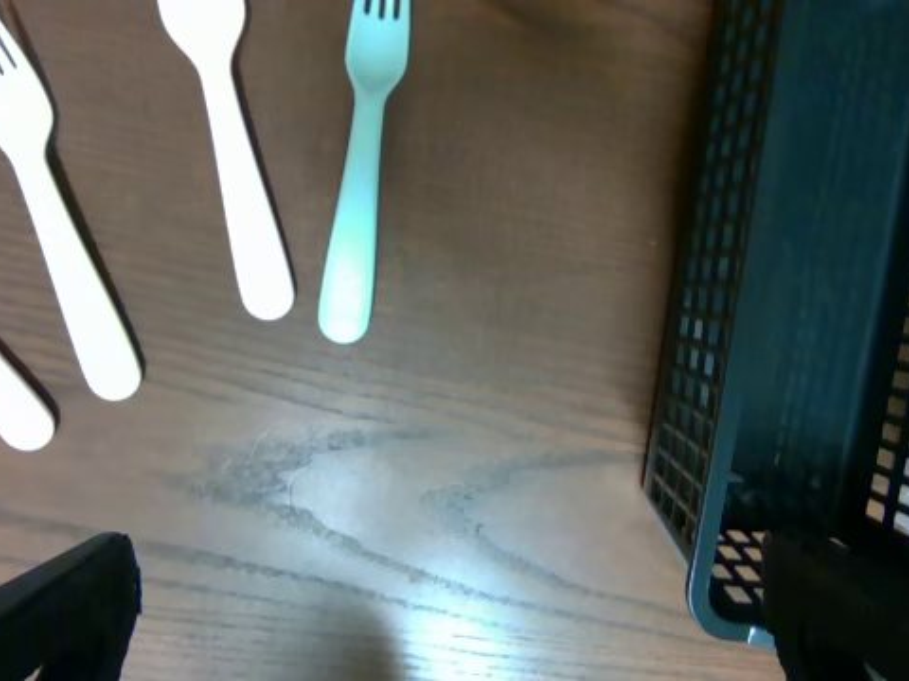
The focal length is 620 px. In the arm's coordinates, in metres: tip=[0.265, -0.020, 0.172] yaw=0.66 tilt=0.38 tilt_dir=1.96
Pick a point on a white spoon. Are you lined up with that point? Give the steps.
White spoon: at (6, 400)
Where the gripper would land: (423, 380)
Offset right in the image ≈ -0.177 m
Offset up in the image ≈ -0.008 m
Image right, in the arm's axes = (cos(yaw), sin(yaw)) = (cos(0.66), sin(0.66)) = (0.790, 0.613)
Image up, in the arm's axes = (-sin(yaw), cos(yaw)) = (-0.613, 0.790)
Move = offset right × image right + offset up × image up = -0.177 × (0.790, 0.613) + (-0.008) × (-0.613, 0.790) = (-0.135, -0.115) m
Goal = tip + move = (0.265, -0.020) + (-0.135, -0.115) = (0.130, -0.135) m
Length of the move = √((-0.135)² + (-0.115)²) = 0.177 m
Lined up (within 0.02 m)? 0.177 ≥ 0.02, so no
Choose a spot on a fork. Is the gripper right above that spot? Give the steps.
Fork: at (6, 87)
Where the gripper would land: (423, 380)
Offset right in the image ≈ -0.168 m
Offset up in the image ≈ 0.120 m
Image right, in the arm's axes = (cos(yaw), sin(yaw)) = (cos(0.66), sin(0.66)) = (0.790, 0.613)
Image up, in the arm's axes = (-sin(yaw), cos(yaw)) = (-0.613, 0.790)
Move = offset right × image right + offset up × image up = -0.168 × (0.790, 0.613) + 0.120 × (-0.613, 0.790) = (-0.206, -0.008) m
Goal = tip + move = (0.265, -0.020) + (-0.206, -0.008) = (0.059, -0.028) m
Length of the move = √((-0.206)² + (-0.008)²) = 0.206 m
Lined up (within 0.02 m)? 0.206 ≥ 0.02, so no
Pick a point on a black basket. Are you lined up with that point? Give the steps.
Black basket: at (862, 419)
Where the gripper would land: (423, 380)
Offset right in the image ≈ 0.211 m
Offset up in the image ≈ -0.019 m
Image right, in the arm's axes = (cos(yaw), sin(yaw)) = (cos(0.66), sin(0.66)) = (0.790, 0.613)
Image up, in the arm's axes = (-sin(yaw), cos(yaw)) = (-0.613, 0.790)
Move = offset right × image right + offset up × image up = 0.211 × (0.790, 0.613) + (-0.019) × (-0.613, 0.790) = (0.178, 0.114) m
Goal = tip + move = (0.265, -0.020) + (0.178, 0.114) = (0.443, 0.094) m
Length of the move = √(0.178² + 0.114²) = 0.211 m
Lined up (within 0.02 m)? 0.211 ≥ 0.02, so no
